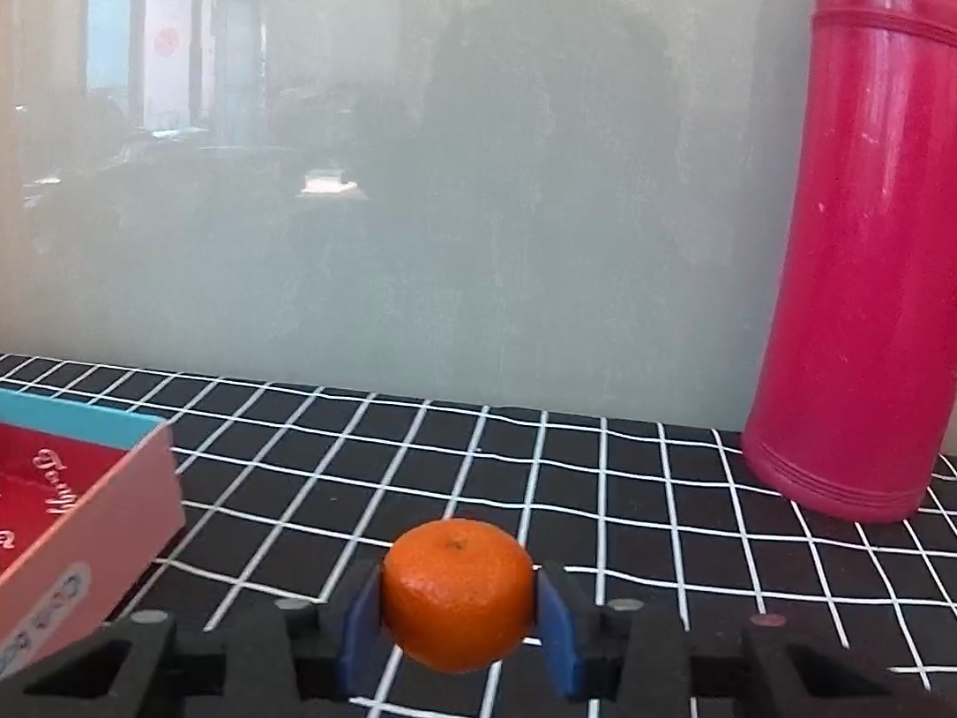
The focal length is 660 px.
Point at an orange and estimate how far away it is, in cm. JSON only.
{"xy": [457, 584], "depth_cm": 11.7}
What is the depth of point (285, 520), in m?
0.318
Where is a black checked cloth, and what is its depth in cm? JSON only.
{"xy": [942, 595], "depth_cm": 26.9}
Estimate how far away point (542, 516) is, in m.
0.333
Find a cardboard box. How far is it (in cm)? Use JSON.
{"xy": [35, 508], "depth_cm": 29.9}
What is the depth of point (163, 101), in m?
0.425
